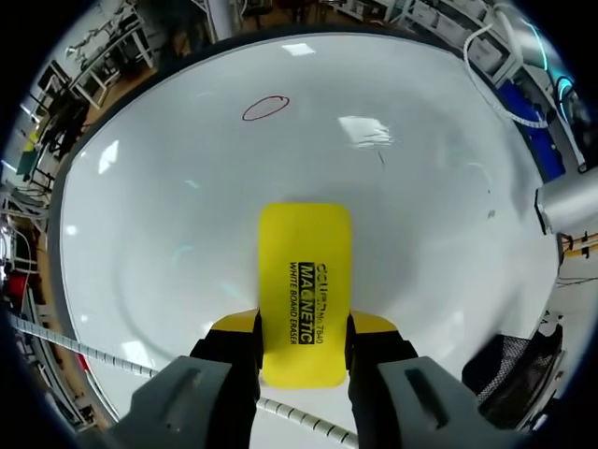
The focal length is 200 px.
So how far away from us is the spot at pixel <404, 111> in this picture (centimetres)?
15.5 centimetres.
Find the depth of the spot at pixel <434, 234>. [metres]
Roughly 0.132 metres.
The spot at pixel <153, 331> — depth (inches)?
It's 4.4 inches away.
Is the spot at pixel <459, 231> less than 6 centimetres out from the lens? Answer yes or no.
no
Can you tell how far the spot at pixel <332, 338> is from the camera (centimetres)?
8.9 centimetres or so.
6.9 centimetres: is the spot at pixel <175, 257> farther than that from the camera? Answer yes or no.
yes
